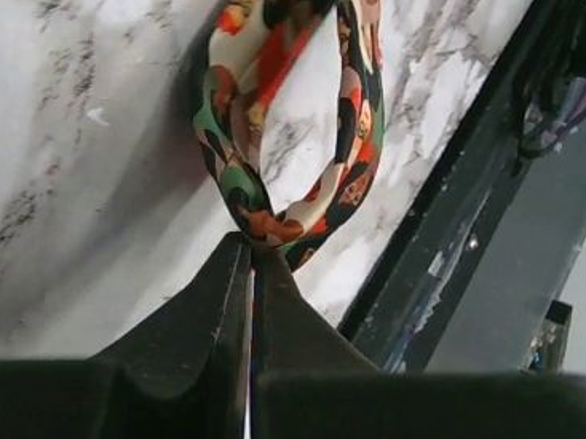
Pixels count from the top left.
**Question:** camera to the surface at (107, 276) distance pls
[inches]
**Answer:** 6.2 in

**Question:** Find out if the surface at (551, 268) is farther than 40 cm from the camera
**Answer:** yes

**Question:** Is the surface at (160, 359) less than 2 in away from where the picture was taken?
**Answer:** no

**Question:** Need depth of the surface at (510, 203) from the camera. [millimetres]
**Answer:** 478 mm

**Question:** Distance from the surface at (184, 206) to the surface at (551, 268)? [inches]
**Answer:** 26.6 in

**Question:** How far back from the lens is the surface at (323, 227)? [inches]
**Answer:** 5.4 in

